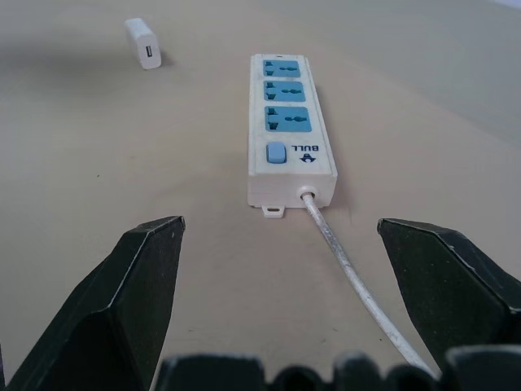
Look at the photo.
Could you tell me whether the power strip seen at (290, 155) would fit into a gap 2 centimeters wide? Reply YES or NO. NO.
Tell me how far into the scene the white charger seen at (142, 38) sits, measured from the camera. 33.0 centimeters.
